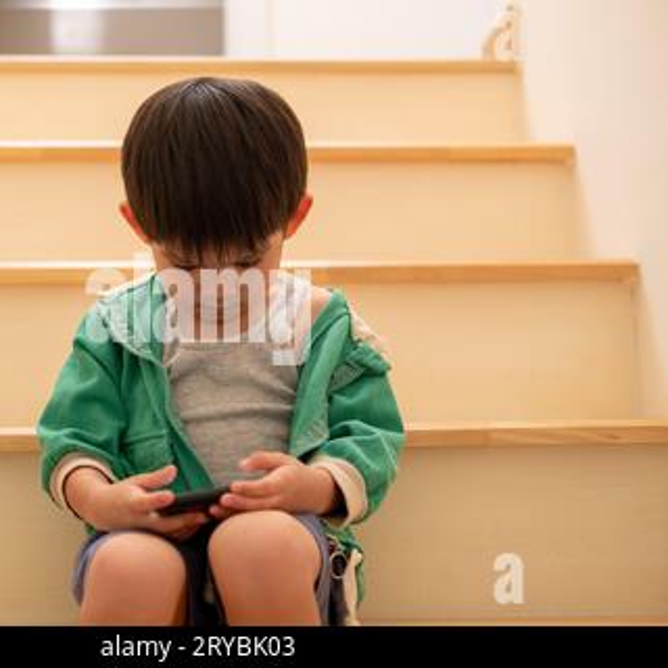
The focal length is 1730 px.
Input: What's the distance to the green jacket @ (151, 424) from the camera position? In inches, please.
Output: 69.0 inches
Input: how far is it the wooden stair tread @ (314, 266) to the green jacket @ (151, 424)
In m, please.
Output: 0.489 metres
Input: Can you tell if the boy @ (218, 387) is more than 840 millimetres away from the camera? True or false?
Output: true
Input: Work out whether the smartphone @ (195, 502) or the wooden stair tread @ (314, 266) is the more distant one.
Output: the wooden stair tread
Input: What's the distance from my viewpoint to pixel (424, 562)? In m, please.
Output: 1.913 metres
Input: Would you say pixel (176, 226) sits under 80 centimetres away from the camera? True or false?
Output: false
